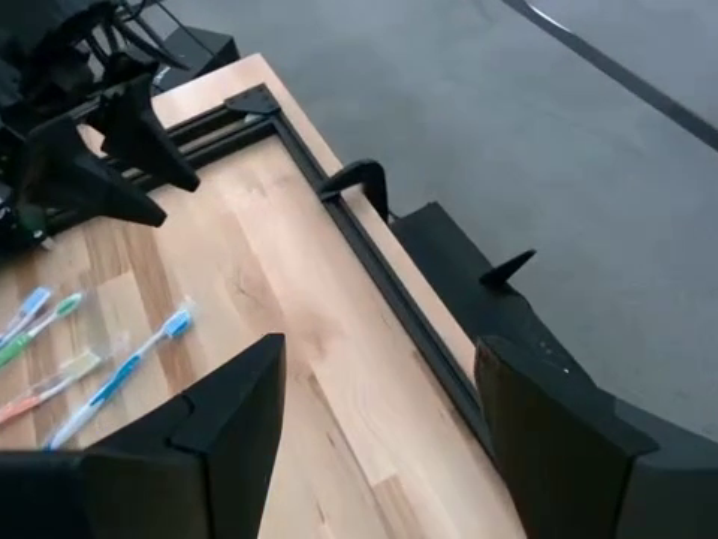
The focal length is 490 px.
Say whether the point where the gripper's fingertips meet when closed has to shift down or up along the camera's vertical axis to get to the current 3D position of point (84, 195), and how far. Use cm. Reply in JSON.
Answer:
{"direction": "up", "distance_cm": 6.1}

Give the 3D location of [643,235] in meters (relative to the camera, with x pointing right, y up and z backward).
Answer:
(0.864, 0.102, -1.509)

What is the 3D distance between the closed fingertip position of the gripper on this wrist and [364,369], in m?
0.349

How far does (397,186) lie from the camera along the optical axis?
169.8 centimetres

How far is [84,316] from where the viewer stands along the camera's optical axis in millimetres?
509

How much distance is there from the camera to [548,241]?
152.5 cm

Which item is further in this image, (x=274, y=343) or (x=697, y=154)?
(x=697, y=154)

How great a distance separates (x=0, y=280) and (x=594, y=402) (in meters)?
0.657

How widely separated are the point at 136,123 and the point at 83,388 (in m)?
0.294

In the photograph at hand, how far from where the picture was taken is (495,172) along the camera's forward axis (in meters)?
1.691

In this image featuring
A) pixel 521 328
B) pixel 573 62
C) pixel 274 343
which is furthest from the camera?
pixel 573 62

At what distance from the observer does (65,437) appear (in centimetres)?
43.6

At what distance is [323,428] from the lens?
16.73 inches

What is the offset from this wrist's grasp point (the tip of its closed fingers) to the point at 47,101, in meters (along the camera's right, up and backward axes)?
(-0.179, 0.113, -0.151)

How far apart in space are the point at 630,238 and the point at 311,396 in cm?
138.8

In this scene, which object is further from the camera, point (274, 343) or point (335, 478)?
point (335, 478)

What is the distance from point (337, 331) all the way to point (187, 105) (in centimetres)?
42.2

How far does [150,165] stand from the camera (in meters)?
0.321

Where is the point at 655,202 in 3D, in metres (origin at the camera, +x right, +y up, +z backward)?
(0.935, 0.210, -1.569)

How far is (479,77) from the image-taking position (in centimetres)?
197.1

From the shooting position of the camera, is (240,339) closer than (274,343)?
No

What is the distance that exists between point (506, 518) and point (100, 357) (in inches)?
15.93

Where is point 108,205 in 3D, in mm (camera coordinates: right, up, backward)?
(-144, 36, -270)

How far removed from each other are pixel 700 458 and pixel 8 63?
1.061 feet

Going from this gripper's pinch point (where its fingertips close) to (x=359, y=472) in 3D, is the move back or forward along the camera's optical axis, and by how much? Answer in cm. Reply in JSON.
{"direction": "forward", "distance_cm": 29.4}

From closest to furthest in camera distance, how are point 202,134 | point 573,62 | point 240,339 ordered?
point 240,339 → point 202,134 → point 573,62

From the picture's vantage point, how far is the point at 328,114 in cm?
193.5
